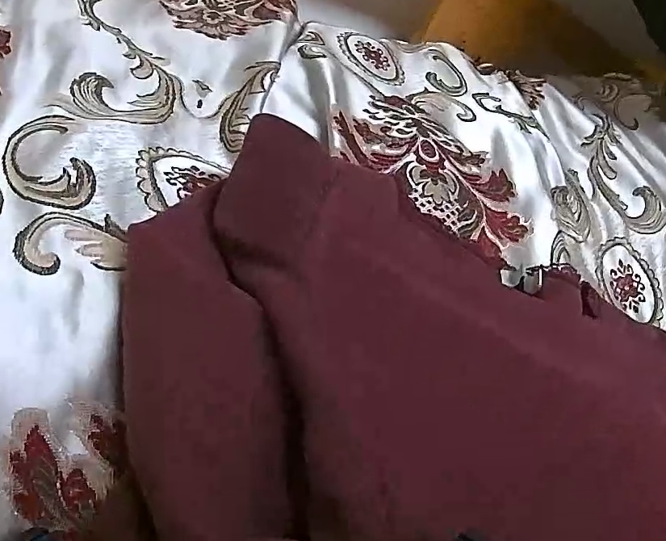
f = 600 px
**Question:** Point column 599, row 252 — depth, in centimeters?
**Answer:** 45.9 centimeters

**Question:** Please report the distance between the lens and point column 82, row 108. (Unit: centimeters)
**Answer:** 28.8 centimeters

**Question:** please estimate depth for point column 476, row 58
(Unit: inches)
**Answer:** 24.8 inches

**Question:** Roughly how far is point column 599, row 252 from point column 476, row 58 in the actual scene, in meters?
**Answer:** 0.280 meters

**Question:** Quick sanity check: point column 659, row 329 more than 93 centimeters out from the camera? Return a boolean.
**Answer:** false

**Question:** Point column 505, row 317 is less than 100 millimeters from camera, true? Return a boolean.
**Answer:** false

